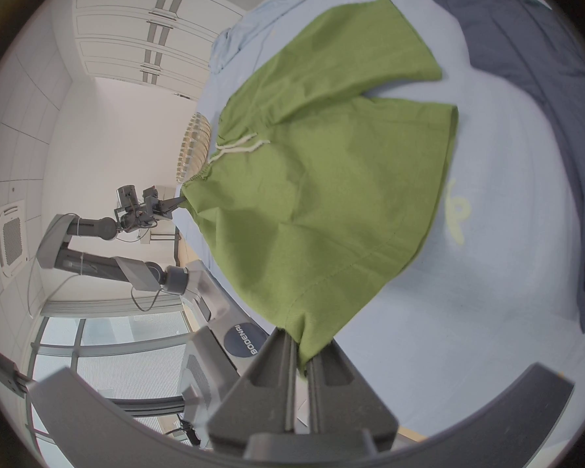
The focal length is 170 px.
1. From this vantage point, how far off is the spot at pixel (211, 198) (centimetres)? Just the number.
32.1
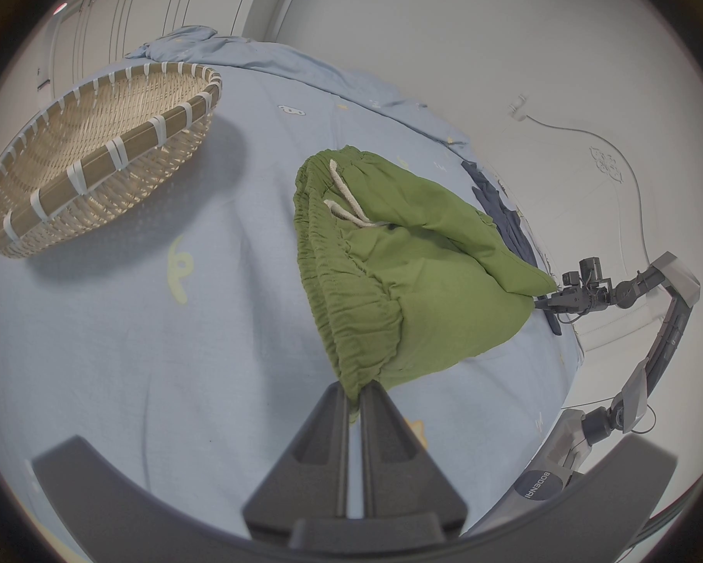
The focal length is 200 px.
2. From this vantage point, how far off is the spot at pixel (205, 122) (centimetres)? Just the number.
11.0
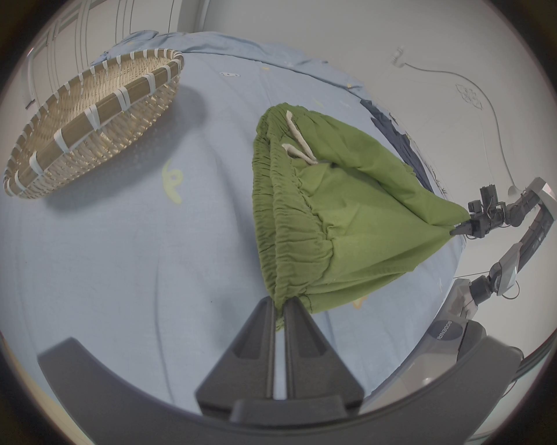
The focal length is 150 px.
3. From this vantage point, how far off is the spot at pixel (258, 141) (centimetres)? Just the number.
16.5
